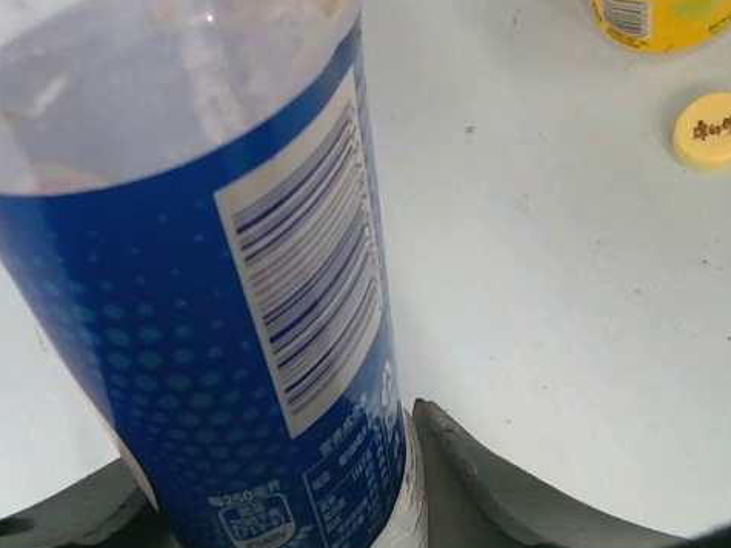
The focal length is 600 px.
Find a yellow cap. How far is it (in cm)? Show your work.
Location: (714, 133)
Endpoints: (716, 93), (716, 170)
Size in the image = 170 - 93 = 77 px
True size: about 3.2 cm
Distance from the camera = focal length * true size / size in the image = 600 * 3.2 / 77 = 24.9 cm
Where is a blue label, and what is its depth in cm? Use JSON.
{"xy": [210, 294], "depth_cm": 6.2}
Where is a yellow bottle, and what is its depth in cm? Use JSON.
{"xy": [653, 11], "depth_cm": 23.6}
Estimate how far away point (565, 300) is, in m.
0.281
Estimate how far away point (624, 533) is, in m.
0.073
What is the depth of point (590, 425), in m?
0.273
